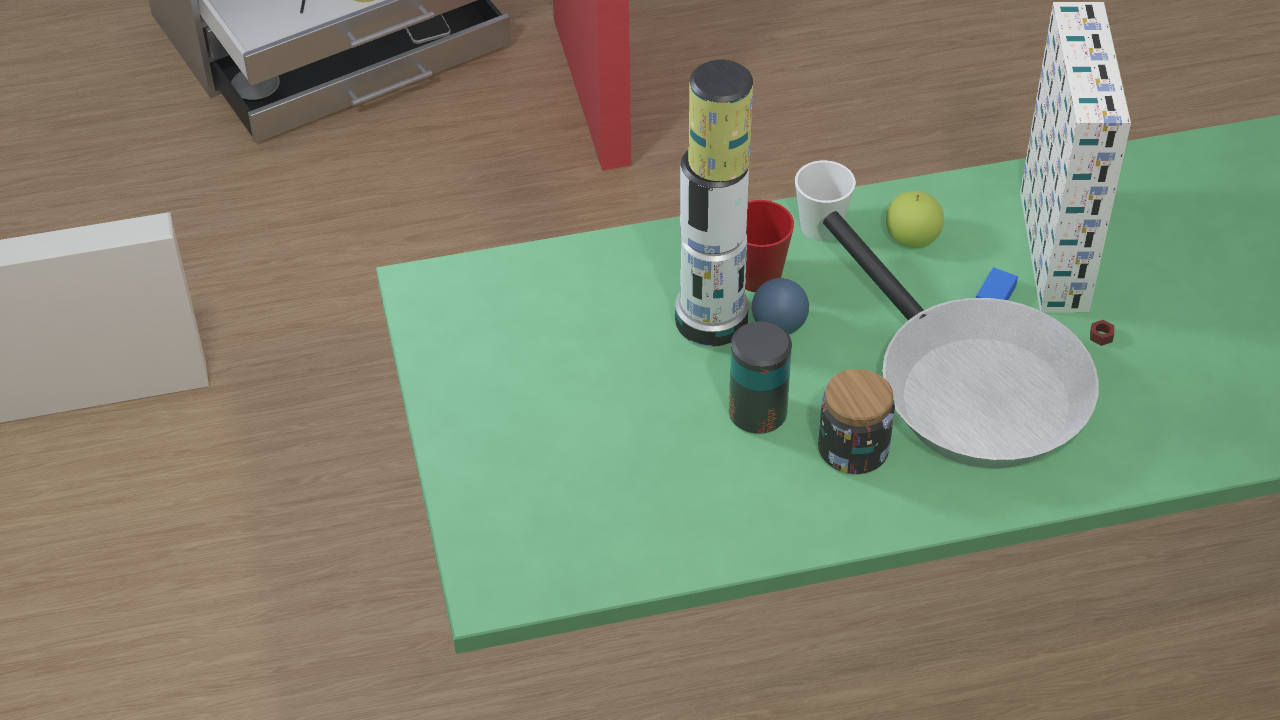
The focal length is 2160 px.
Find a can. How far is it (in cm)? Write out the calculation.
Position in the image: (712, 211)
Edge pixels: (680, 200), (746, 203)
Size in the image = sqrt((746 - 680)^2 + (203 - 200)^2) = 66 px
Physical size: about 7.2 cm
Distance = focal length * physical size / size in the image = 2160 * 7.2 / 66 = 235.6 cm
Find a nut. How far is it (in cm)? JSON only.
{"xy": [1102, 328], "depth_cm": 251.5}
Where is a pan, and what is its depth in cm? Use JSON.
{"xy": [981, 372], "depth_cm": 247.3}
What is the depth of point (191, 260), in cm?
373.5
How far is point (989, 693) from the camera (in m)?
3.144
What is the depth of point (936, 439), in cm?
240.8
